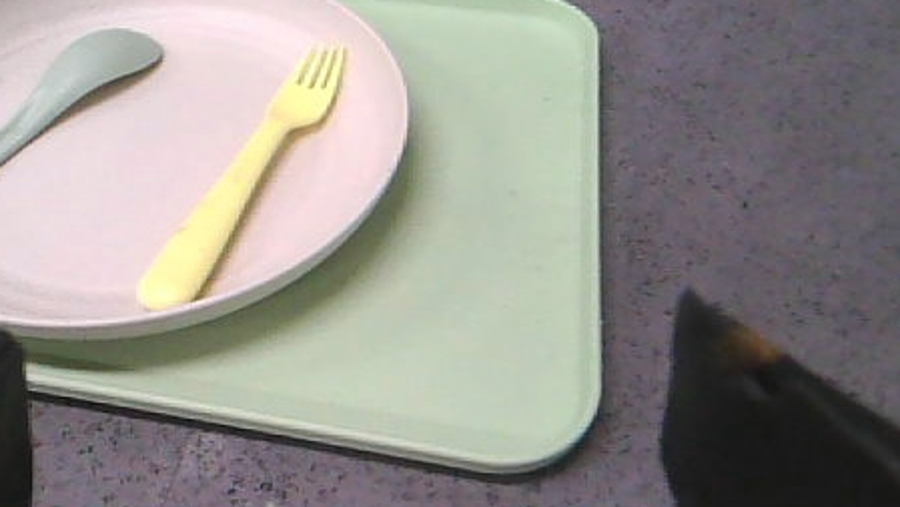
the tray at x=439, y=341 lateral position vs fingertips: right: 37 millimeters
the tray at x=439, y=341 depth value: 339 millimeters
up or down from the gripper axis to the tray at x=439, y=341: down
